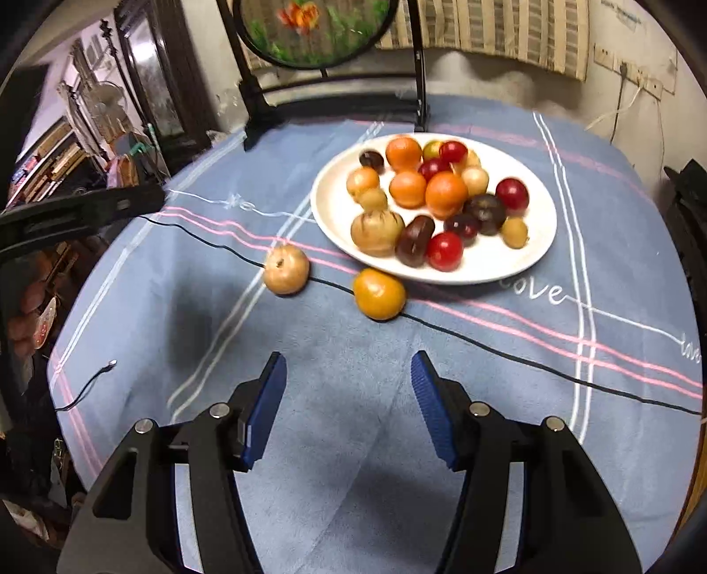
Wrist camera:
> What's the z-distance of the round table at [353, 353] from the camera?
About 0.204 m.
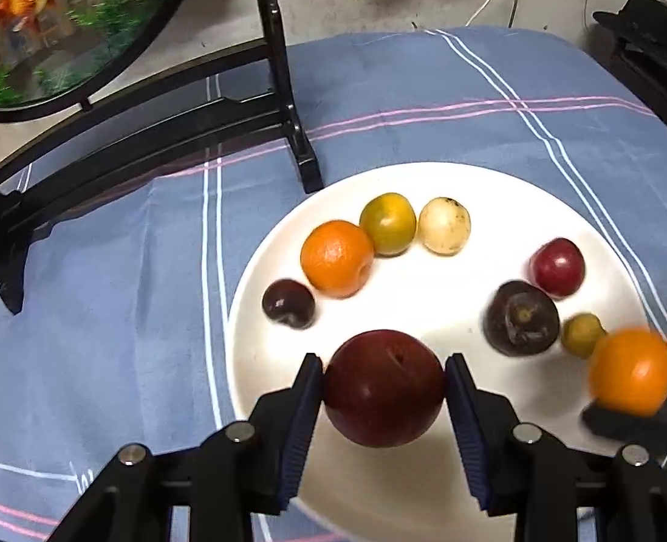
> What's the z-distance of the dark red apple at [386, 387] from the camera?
About 0.107 m.
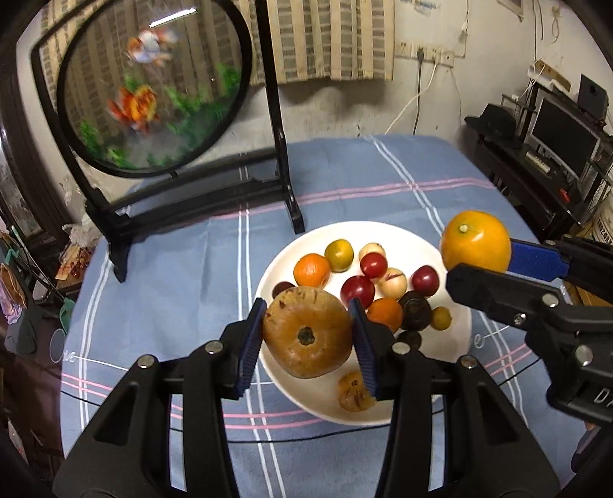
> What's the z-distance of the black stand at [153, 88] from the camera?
About 0.206 m.
